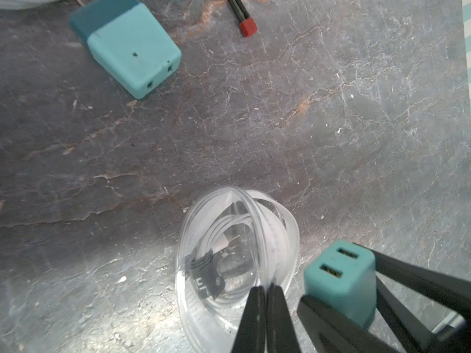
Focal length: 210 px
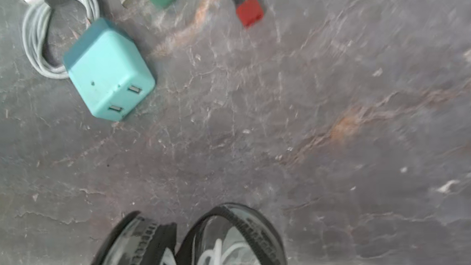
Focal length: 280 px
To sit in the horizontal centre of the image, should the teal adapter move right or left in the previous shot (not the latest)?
left
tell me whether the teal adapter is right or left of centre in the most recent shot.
left
